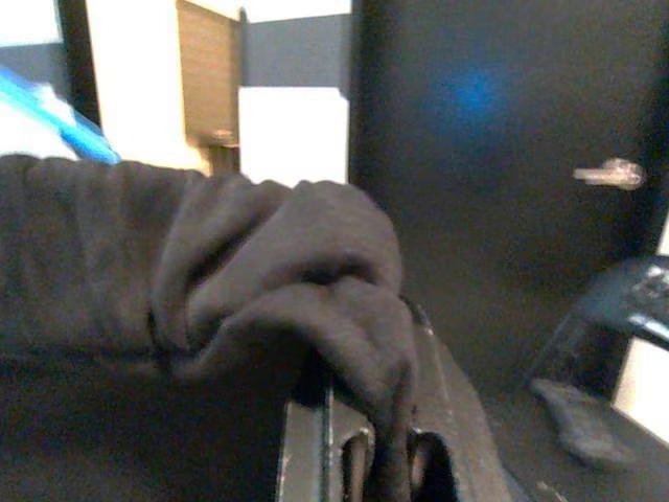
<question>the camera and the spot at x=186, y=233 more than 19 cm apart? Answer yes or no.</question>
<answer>no</answer>
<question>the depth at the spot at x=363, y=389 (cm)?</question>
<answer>The camera is 6.5 cm from the spot at x=363, y=389.</answer>
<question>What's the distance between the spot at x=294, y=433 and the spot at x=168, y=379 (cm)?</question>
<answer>approx 4.9 cm</answer>
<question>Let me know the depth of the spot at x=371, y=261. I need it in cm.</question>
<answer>Somewhere near 7.9 cm.</answer>
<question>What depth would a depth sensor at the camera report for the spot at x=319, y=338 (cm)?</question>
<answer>Its depth is about 6.9 cm.</answer>
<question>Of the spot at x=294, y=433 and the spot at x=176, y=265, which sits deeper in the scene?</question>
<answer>The spot at x=176, y=265 sits farther back.</answer>
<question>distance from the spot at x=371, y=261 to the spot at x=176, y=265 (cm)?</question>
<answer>It comes to 4.6 cm.</answer>
